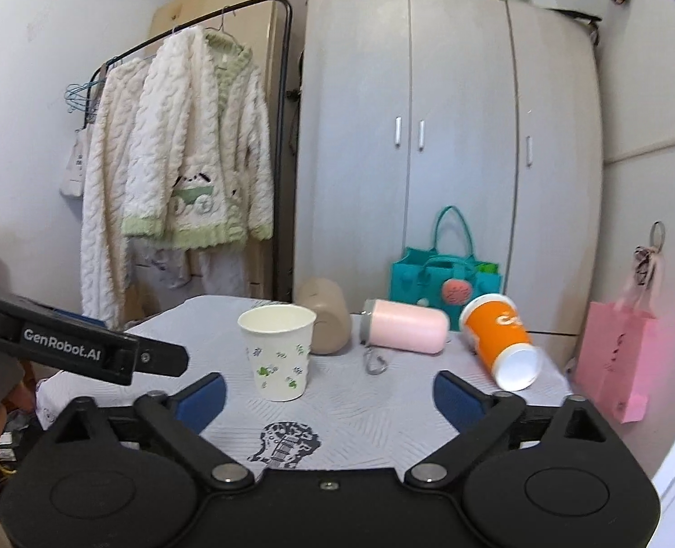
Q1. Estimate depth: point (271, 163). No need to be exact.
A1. Point (271, 163) sits about 108 cm away.

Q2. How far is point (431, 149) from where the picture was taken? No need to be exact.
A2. Its depth is about 95 cm.

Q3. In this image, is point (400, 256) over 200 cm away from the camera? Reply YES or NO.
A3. NO.

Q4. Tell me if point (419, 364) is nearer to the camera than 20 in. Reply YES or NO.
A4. YES.

